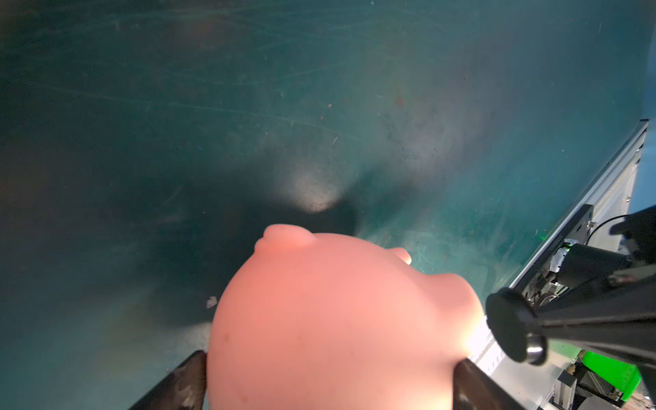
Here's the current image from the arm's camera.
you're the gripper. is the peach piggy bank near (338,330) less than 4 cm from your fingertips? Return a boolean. true
